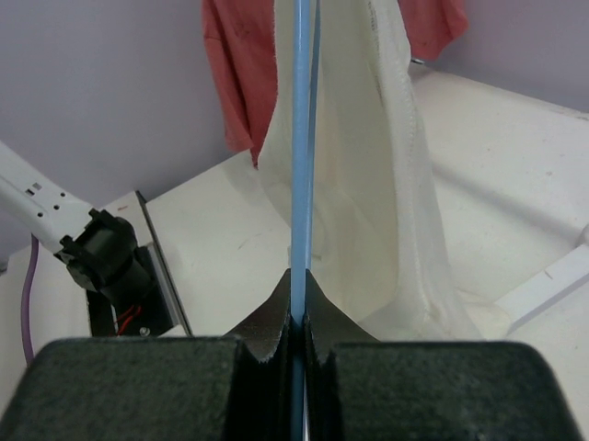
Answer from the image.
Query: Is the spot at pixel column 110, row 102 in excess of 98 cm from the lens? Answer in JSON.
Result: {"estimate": false}
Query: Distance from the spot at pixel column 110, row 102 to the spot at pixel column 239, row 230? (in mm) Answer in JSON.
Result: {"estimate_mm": 345}
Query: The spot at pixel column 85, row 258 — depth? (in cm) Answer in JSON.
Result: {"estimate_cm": 43.2}
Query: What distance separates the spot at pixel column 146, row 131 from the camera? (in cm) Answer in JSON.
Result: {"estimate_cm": 71.6}
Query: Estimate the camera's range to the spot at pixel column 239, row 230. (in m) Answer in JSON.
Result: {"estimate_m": 0.605}
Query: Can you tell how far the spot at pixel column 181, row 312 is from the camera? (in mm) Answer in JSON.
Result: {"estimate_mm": 513}
